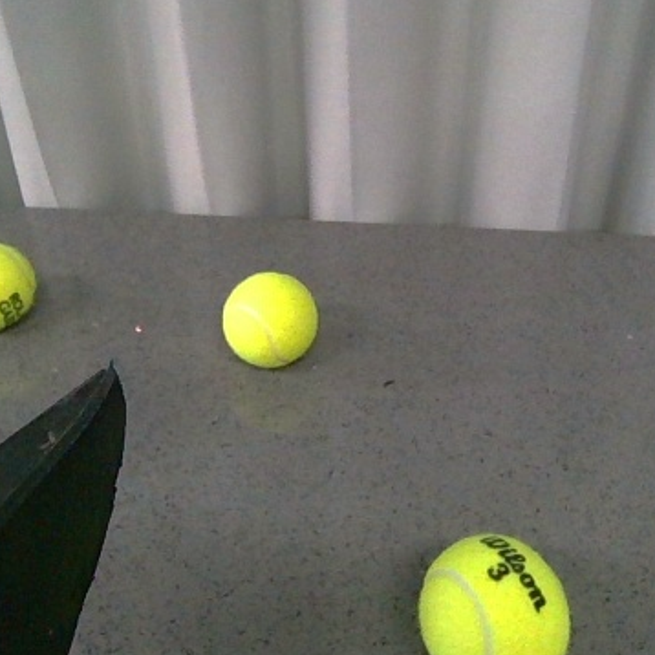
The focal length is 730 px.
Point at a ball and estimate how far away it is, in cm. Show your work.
Location: (493, 606)
Endpoints: (421, 598), (566, 598)
Span in pixels = 566 − 421 = 145 px
True span ≈ 6.3 cm
Distance = focal length × true span ÷ span in pixels = 730 × 6.3 ÷ 145 = 31.7 cm
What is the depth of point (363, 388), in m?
0.506
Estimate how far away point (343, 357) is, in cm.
53.5
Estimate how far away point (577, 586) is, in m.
0.374
